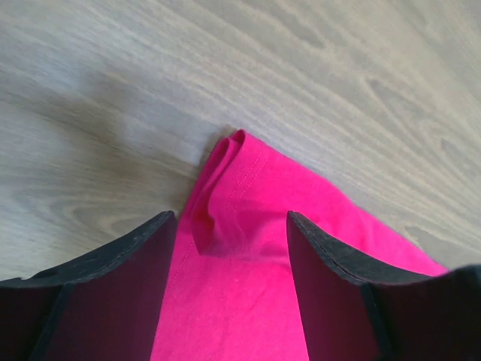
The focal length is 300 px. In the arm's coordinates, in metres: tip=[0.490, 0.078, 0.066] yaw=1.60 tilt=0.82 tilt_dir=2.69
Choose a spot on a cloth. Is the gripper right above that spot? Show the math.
Cloth: at (231, 308)
Spot straight below the gripper: (209, 202)
Offset right in the image: about 0.021 m
Offset up in the image: about -0.089 m
Image right, in the arm's axes = (cos(yaw), sin(yaw)) = (cos(1.60), sin(1.60)) = (-0.029, 1.000)
Image up, in the arm's axes = (-sin(yaw), cos(yaw)) = (-1.000, -0.029)
Move = offset right * image right + offset up * image up = 0.021 * (-0.029, 1.000) + (-0.089) * (-1.000, -0.029) = (0.088, 0.024) m
Target = tip + move = (0.490, 0.078) + (0.088, 0.024) = (0.578, 0.102) m
Length of the move = sqrt(0.088^2 + 0.024^2) = 0.091 m
Lined up (within 0.02 m)? 0.091 >= 0.02, so no
